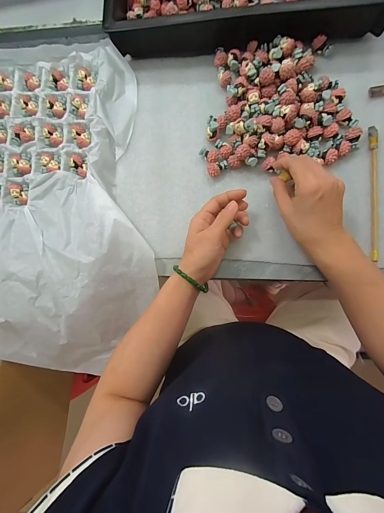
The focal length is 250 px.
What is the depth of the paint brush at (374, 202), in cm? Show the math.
Opposite edges: (373, 125), (373, 261)
Physical span parallel to the image plane ≈ 18.3 cm
Span in pixels = 261 - 125 = 136 px
Depth = focal length · physical span / span in pixels = 250 · 18.3 / 136 = 33.6 cm
